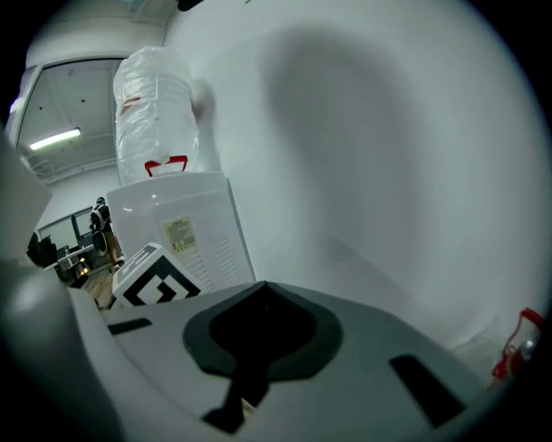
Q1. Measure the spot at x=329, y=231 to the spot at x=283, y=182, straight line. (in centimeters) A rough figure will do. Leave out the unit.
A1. 12

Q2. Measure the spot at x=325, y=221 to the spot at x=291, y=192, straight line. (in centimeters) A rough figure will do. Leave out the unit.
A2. 8

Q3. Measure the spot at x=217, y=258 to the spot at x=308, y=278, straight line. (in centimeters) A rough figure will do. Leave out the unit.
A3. 22

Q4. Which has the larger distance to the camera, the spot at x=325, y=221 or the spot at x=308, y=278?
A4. spot at x=308, y=278

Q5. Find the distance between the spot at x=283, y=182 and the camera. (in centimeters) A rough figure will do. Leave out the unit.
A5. 24

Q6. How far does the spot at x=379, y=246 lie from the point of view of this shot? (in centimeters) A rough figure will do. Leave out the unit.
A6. 17

